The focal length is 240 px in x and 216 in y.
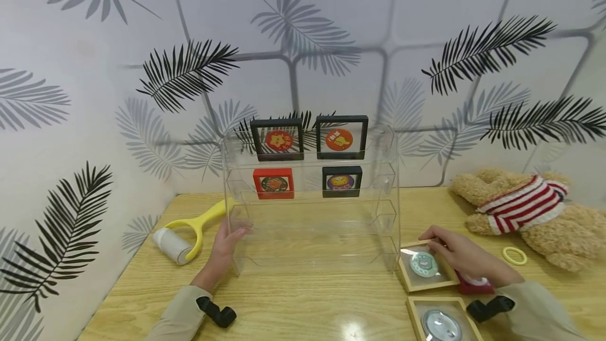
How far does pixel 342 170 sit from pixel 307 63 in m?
0.25

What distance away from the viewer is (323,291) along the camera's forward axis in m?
0.45

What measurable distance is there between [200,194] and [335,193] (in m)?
0.44

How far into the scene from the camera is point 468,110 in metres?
0.56

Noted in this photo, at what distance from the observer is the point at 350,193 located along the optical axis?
470 millimetres

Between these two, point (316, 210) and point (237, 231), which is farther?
point (316, 210)

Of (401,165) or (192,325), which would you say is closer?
(192,325)

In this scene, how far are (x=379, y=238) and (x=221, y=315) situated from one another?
0.35m

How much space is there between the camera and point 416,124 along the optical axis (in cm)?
57.9

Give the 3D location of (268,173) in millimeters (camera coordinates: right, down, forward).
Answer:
(-60, 5, 442)

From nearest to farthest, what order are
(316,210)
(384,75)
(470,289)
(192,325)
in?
(192,325) → (470,289) → (384,75) → (316,210)

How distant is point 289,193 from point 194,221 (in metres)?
0.24

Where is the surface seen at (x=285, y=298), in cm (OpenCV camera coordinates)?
(-3.0, 25.6, 44.5)

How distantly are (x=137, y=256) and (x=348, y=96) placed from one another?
23.94 inches

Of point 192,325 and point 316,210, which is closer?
point 192,325

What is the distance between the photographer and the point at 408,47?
48.3 cm

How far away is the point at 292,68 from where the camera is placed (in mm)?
504

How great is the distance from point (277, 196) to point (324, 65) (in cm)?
30.6

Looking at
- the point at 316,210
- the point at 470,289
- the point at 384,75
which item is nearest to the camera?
the point at 470,289

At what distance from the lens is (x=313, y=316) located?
1.365 feet

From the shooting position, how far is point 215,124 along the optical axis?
58.1cm

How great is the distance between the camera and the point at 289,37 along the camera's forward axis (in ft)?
1.53

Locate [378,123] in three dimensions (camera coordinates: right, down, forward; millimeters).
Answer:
(182, -124, 580)
